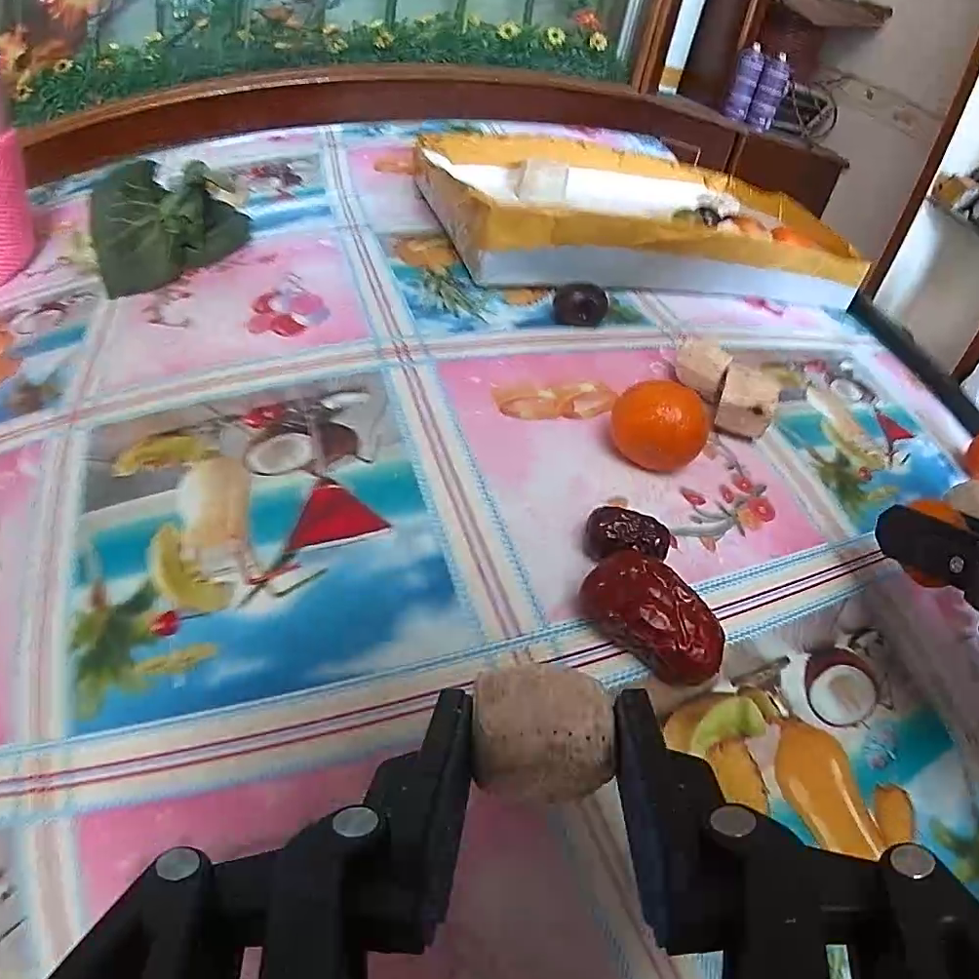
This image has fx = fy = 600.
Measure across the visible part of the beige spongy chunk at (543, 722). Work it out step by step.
True size ≈ 2.7 cm
Endpoints: (543, 663), (543, 801)
Size in pixels = 801 − 663 = 138 px
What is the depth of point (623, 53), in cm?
102.6
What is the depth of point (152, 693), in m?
0.135
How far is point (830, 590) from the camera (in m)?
0.206
